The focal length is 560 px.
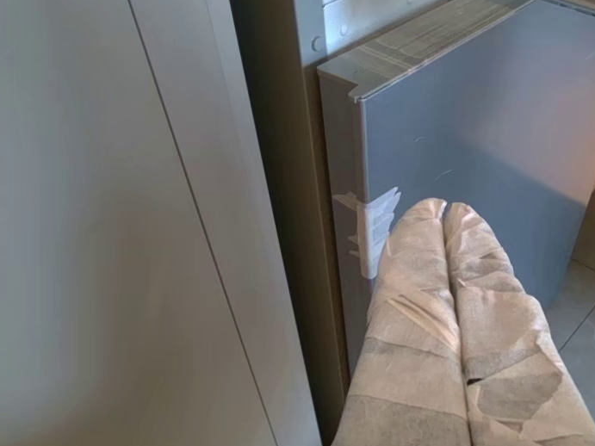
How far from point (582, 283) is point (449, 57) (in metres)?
0.967

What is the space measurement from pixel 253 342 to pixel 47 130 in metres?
0.308

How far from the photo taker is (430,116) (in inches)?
17.92

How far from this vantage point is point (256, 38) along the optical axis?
422 mm

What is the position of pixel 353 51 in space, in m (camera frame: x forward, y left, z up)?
(0.436, -0.044, 0.131)

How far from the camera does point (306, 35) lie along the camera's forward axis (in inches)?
16.18

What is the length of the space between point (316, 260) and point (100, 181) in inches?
9.07

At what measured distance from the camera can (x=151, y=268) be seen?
0.435 m

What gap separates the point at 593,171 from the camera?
0.902 metres

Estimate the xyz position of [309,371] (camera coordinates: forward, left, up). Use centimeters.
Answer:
(72.6, -1.7, -19.1)

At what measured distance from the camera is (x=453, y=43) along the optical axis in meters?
0.436

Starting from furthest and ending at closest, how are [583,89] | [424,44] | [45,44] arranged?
1. [583,89]
2. [424,44]
3. [45,44]

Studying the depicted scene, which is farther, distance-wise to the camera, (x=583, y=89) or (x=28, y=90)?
(x=583, y=89)

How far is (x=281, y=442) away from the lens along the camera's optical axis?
728 mm

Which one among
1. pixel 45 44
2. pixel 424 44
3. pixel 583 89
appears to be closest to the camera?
pixel 45 44

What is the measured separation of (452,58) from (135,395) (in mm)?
377

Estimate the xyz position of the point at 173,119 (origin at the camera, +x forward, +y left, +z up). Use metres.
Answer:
(0.390, 0.078, 0.067)

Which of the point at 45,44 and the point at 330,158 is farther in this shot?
the point at 330,158

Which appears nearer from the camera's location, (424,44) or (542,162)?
(424,44)

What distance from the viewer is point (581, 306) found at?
115.4cm

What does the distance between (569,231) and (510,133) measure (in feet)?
1.580

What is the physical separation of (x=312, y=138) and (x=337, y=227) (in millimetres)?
92

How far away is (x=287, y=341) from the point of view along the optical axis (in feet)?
2.046
